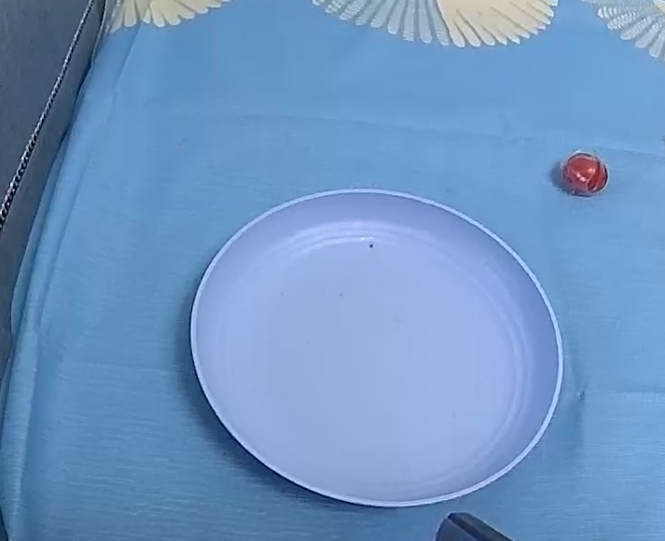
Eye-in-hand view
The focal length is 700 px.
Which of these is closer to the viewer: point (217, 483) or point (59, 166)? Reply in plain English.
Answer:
The nearer one is point (217, 483).
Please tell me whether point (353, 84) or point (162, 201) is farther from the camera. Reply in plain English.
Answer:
That's point (353, 84).
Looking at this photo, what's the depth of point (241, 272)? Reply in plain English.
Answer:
Estimated at 383 millimeters.
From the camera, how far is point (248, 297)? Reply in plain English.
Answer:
Its depth is about 377 millimeters.
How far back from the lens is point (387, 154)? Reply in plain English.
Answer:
The camera is 479 millimeters from point (387, 154).
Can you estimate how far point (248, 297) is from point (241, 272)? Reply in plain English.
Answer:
Roughly 15 millimeters.
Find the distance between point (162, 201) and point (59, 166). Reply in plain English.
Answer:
Around 76 millimeters, point to point.
